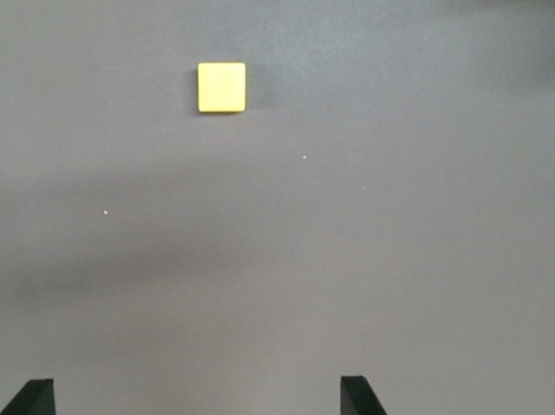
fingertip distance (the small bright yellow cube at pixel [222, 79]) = 397 millimeters.
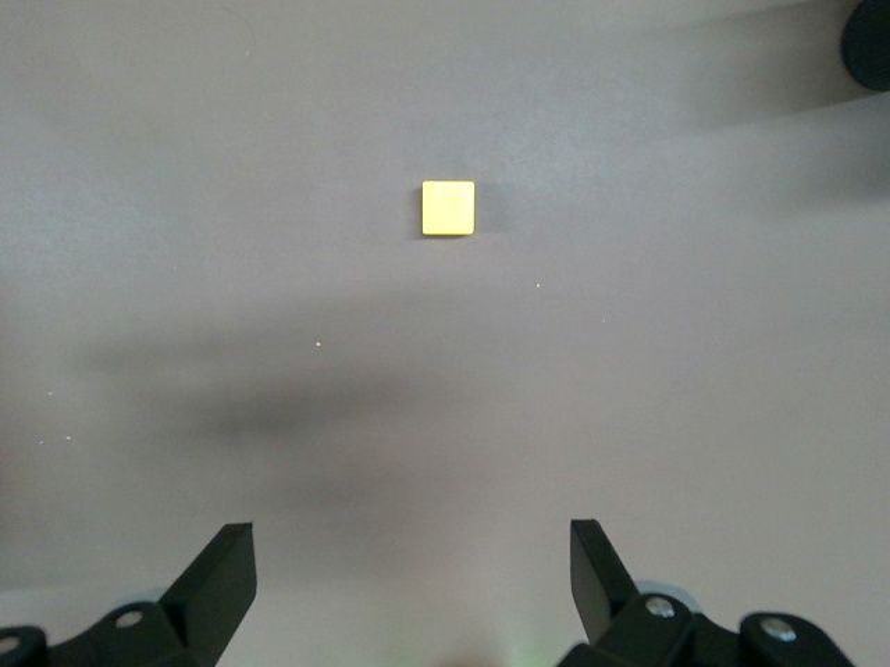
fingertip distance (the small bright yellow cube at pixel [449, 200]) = 398 millimeters.
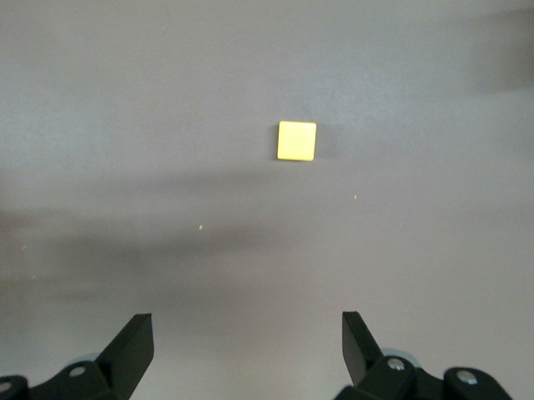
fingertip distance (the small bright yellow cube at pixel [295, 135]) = 310 millimeters.
